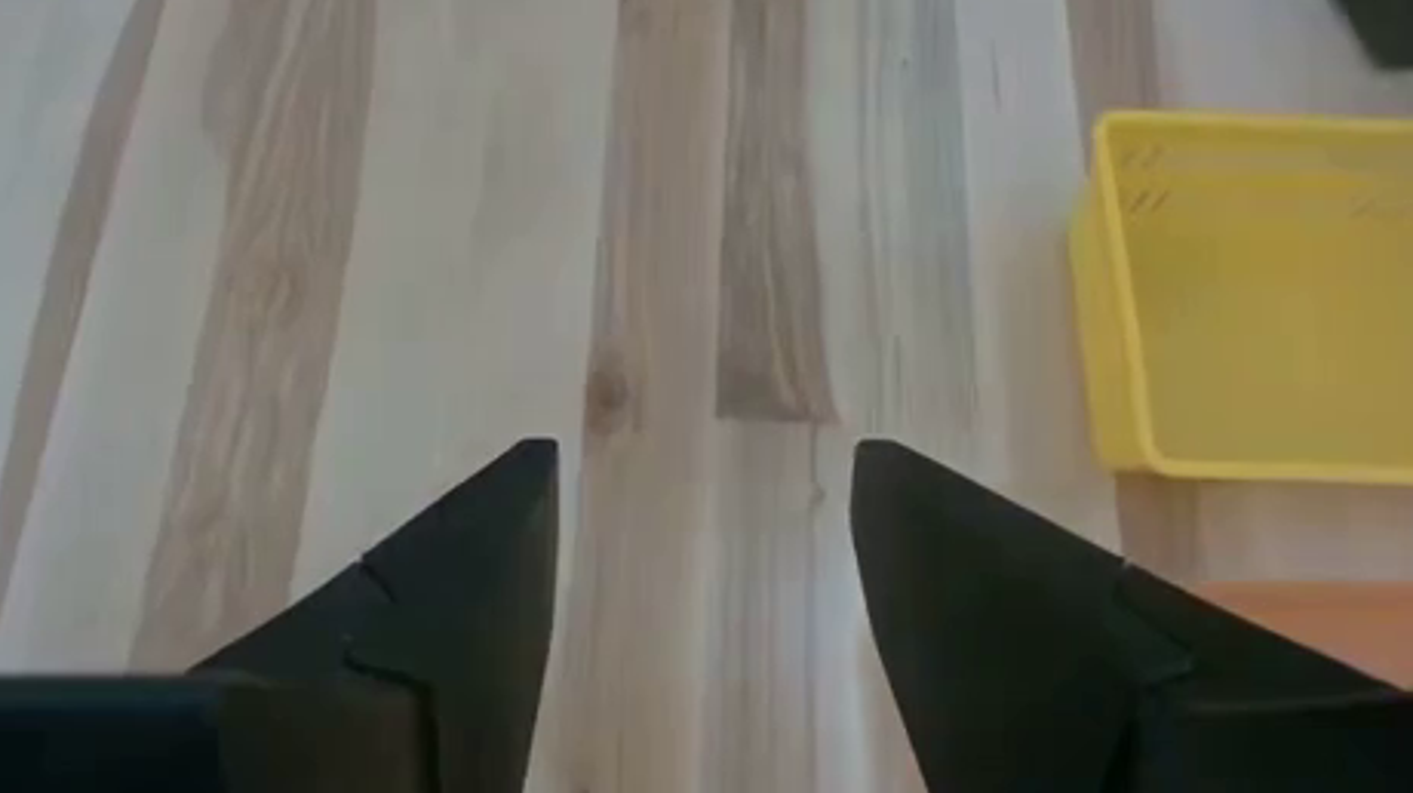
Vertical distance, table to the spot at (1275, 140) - 0.051m
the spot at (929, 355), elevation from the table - 0.000m
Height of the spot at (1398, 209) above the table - 0.023m
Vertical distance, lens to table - 0.325m
